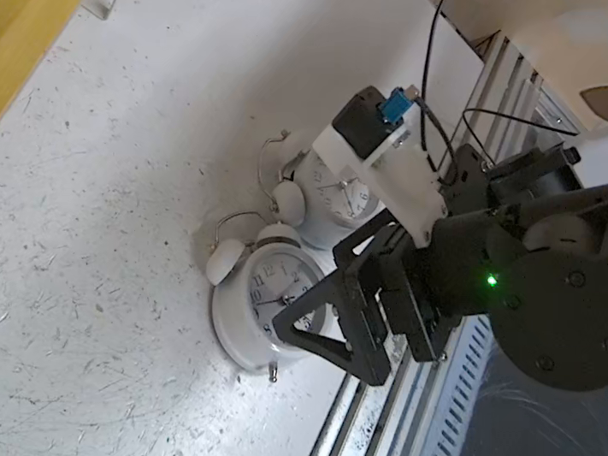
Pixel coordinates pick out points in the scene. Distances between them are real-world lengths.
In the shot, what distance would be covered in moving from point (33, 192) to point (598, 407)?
60.8 centimetres

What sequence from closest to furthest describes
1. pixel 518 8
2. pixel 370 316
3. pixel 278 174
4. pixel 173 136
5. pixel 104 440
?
1. pixel 370 316
2. pixel 104 440
3. pixel 173 136
4. pixel 278 174
5. pixel 518 8

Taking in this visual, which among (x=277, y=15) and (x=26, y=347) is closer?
(x=26, y=347)

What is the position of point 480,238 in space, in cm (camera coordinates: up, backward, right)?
(-0.4, -32.0, 9.3)

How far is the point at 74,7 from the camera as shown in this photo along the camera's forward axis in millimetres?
263

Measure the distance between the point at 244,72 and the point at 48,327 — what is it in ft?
0.891

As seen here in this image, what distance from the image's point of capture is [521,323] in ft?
0.852

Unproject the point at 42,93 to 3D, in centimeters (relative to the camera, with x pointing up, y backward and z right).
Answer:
(9.4, -40.5, -19.7)

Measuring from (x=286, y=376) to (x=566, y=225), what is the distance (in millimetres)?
263

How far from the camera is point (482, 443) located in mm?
556

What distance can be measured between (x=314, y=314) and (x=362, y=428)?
12.7 cm

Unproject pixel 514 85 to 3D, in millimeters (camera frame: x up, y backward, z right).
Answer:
(177, -765, 270)

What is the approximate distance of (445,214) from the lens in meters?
0.350

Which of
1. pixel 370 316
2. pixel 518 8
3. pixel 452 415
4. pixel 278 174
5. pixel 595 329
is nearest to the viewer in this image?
pixel 595 329

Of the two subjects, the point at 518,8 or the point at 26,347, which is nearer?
the point at 26,347

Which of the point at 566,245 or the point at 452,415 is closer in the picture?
the point at 566,245

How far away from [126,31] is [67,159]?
124mm

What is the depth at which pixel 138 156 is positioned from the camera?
1.432 feet

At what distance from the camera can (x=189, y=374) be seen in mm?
417

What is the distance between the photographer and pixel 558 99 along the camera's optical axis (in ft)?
2.686

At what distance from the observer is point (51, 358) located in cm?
36.5

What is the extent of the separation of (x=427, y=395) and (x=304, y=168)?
0.221 metres

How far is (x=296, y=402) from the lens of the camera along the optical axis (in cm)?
46.2
